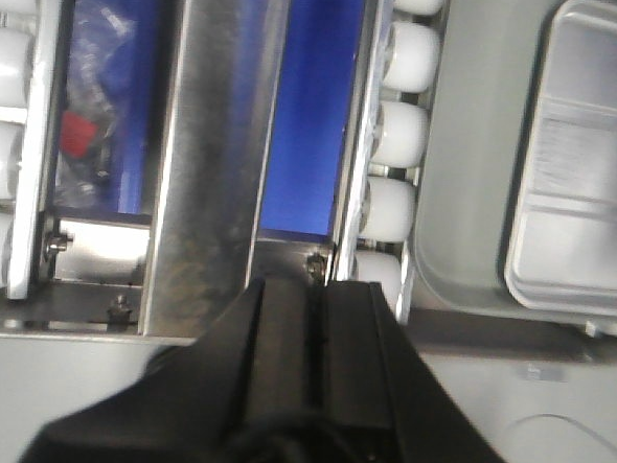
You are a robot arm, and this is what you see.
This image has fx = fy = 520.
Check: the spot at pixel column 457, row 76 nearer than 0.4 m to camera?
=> yes
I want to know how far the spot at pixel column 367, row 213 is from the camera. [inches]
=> 9.2 in
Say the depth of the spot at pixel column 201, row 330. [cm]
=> 20.4 cm
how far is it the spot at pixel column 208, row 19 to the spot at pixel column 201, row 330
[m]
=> 0.119 m
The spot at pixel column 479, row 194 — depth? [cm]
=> 26.5 cm
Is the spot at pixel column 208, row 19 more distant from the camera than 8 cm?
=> yes
